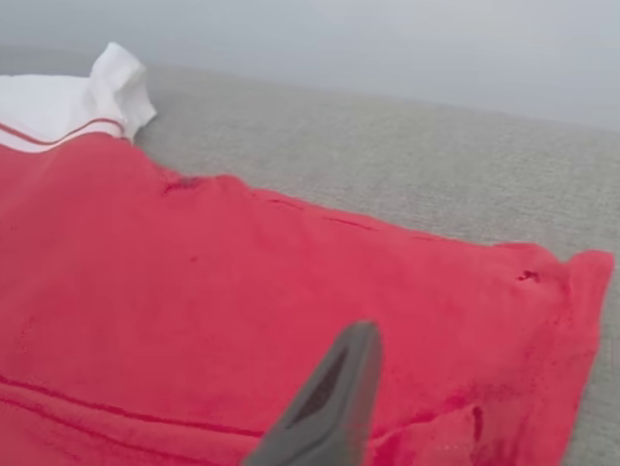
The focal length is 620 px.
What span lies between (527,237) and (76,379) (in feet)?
0.63

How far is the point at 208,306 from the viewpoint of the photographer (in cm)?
27.9

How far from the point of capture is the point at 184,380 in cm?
25.8

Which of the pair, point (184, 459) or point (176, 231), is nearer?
point (184, 459)

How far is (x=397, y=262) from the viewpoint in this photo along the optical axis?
264mm

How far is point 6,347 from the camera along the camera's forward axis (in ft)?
0.94

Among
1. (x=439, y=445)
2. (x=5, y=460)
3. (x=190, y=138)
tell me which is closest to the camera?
(x=439, y=445)

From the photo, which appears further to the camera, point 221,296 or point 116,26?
point 116,26

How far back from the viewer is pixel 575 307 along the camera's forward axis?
0.21m

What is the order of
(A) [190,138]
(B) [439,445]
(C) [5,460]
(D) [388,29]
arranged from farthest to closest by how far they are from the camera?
(D) [388,29], (A) [190,138], (C) [5,460], (B) [439,445]

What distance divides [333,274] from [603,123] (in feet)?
1.07

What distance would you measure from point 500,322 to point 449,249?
0.05 metres

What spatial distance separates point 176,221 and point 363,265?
95 mm

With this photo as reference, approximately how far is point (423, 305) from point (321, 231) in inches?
2.59

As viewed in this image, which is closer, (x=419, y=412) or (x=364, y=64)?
(x=419, y=412)

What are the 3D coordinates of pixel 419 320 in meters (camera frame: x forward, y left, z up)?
(0.240, -0.042, -0.034)

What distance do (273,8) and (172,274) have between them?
0.32m

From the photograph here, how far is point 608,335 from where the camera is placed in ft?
0.74

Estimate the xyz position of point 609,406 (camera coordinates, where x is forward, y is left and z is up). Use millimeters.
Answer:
(208, -107, -65)

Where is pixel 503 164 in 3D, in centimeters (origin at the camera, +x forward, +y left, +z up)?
(31.6, -10.0, 3.7)

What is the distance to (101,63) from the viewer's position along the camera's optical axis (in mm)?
378

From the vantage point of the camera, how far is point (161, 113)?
41.3 cm

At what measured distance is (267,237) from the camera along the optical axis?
11.62 inches
